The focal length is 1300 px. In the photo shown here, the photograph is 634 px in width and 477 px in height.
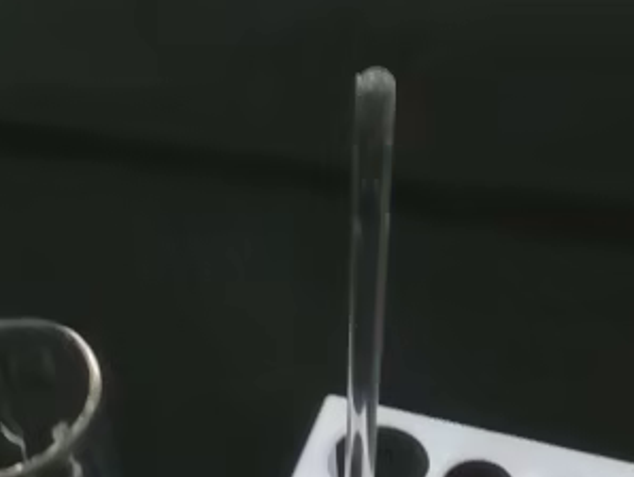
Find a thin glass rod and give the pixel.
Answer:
[366, 273]

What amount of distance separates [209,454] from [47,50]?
299 millimetres

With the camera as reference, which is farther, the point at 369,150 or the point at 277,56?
the point at 277,56

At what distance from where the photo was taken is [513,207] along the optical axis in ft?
1.960

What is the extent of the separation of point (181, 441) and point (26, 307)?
108mm

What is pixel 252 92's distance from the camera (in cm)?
67.1

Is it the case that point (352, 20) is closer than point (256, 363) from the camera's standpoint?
No

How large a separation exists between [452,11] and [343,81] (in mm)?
81

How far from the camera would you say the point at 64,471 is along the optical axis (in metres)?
0.397

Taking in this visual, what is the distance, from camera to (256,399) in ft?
1.712

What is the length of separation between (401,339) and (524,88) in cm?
17.9

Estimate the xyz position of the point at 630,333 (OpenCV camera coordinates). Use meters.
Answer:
(0.127, 0.039, 0.538)

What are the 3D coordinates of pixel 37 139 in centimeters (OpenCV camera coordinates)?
(-14.1, -5.0, 65.4)

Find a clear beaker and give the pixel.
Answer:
(9, 475)

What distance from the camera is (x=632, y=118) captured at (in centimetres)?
63.8

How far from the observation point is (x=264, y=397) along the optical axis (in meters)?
0.523

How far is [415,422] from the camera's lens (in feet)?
1.318

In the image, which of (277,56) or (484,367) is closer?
(484,367)

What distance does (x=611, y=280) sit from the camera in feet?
1.840
